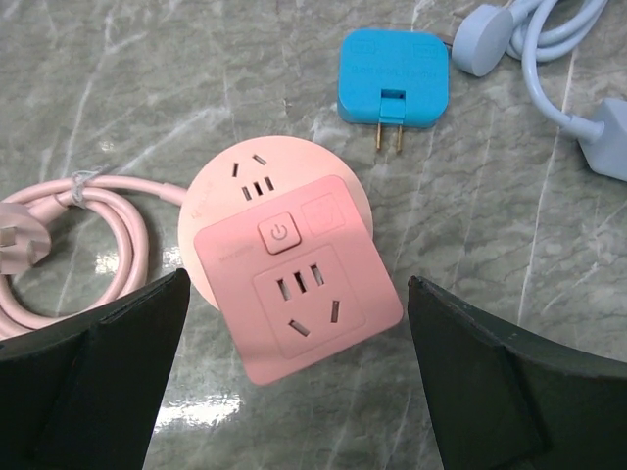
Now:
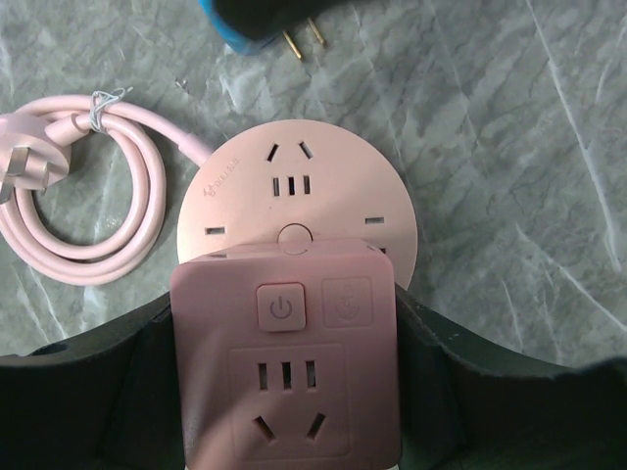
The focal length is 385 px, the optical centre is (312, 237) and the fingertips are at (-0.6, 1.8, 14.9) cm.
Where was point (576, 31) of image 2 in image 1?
[554, 260]
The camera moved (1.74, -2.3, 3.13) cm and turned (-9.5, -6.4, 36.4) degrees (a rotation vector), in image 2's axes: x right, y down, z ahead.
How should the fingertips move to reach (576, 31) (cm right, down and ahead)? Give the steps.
Match in image 1: (554, 260)
Lens distortion: small
With the camera's turn undone = (554, 260) rotated by (9.5, 6.4, -36.4) degrees = (567, 19)
Shift in y = 19 - 31 = -12 px
Pixels from centre = 19 - 237 = -218 px
Depth = (focal length * move down - pixels from centre * move ahead) / shift = (385 * (-2.3) - (-218) * 3.13) / (-12) = (-885.5 - (-682.34)) / (-12) = -203.16 / (-12) = 16.9 cm
Right of the camera: about 11.8 cm
Down from the camera: about -9.2 cm
Offset = (right, down, depth) - fingertips = (11.8, -9.2, 16.9) - (-0.6, 1.8, 14.9) = (12.4, -11.0, 2.0) cm
Is that point where the fingertips would close? no
